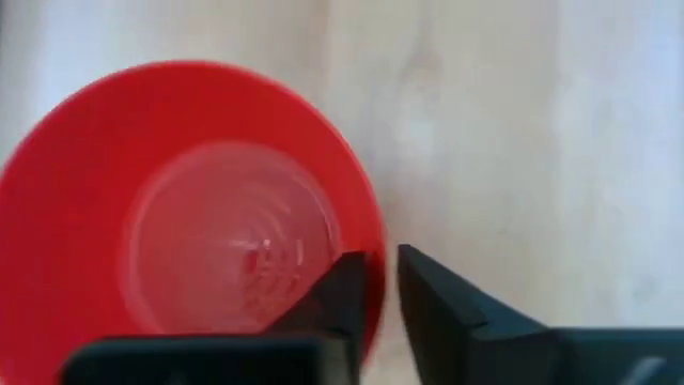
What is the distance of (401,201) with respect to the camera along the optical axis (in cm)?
13.1

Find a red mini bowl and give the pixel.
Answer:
(192, 214)

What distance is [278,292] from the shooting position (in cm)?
12.5

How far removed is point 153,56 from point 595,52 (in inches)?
6.96

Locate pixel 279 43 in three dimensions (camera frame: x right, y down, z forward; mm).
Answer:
(-27, -62, 141)

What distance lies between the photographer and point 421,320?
80 millimetres

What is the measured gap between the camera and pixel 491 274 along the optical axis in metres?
0.12

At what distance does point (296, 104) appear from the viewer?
10.8cm

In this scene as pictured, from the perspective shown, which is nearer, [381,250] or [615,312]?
[381,250]

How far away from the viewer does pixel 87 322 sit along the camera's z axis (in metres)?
0.11

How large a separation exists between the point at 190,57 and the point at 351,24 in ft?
0.23

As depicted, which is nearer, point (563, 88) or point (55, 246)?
point (55, 246)

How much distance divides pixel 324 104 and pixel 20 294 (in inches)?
4.49

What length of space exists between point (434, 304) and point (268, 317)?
73mm

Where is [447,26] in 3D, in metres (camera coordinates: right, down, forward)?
(0.040, -0.067, 0.136)

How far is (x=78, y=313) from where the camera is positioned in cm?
11.0

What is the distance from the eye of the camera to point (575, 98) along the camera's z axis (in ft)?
0.42
